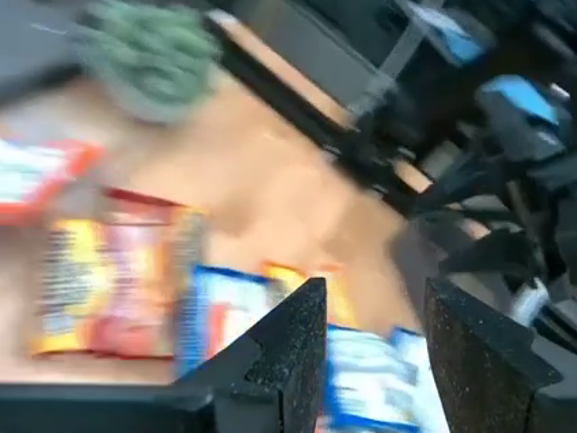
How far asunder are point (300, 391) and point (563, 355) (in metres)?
0.04

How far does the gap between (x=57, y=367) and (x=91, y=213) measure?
0.541ft

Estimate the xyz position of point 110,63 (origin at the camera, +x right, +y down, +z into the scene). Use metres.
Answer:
(-0.197, -0.170, 0.514)

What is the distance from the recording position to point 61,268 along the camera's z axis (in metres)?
0.40

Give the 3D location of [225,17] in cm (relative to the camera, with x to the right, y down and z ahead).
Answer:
(-12.0, -38.8, 87.8)

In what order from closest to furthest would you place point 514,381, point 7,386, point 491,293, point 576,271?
point 7,386, point 514,381, point 576,271, point 491,293

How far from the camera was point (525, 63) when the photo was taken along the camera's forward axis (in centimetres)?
49.2

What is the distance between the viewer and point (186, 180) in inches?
23.00

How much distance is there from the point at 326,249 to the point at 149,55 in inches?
13.12

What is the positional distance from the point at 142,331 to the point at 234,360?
36.7 centimetres

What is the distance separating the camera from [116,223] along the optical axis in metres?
0.42

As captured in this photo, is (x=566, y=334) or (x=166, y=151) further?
(x=566, y=334)

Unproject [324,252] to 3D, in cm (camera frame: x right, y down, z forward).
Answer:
(5.3, 5.1, 63.1)

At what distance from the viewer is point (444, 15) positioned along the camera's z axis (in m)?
1.21

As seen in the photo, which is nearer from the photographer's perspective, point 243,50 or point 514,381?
point 514,381

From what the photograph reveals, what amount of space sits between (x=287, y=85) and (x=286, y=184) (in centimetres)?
24.1

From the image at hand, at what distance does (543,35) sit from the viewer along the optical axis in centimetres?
46.8

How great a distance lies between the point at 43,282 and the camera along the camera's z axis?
1.276 feet

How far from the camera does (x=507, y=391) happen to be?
62mm

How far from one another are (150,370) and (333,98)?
646 millimetres

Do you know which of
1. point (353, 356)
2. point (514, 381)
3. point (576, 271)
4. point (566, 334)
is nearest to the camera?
point (514, 381)

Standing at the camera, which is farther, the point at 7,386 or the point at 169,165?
the point at 169,165

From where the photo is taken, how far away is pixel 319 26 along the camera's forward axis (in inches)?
126.67
